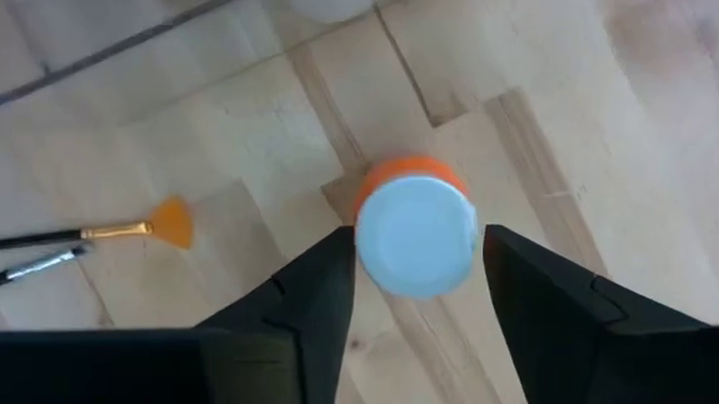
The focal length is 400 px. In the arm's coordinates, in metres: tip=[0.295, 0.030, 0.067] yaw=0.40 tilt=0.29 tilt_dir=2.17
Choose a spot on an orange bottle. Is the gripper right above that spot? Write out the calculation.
Orange bottle: pixel (415, 233)
Going straight down, the gripper lands at: (430, 246)
Error right in the picture ≈ -0.005 m
Error up in the picture ≈ 0.007 m
Picture right, in the arm's axes = (cos(yaw), sin(yaw)) = (cos(0.40), sin(0.40)) = (0.921, 0.389)
Picture up, in the arm's axes = (-sin(yaw), cos(yaw)) = (-0.389, 0.921)
Move = error right × picture right + error up × picture up = -0.005 × (0.921, 0.389) + 0.007 × (-0.389, 0.921) = (-0.007, 0.005) m
New position = tip + move = (0.295, 0.030) + (-0.007, 0.005) = (0.288, 0.035) m
Distance to move = √((-0.007)² + 0.005²) = 0.009 m
Lined up (within 0.02 m)? 0.009 < 0.02, so yes
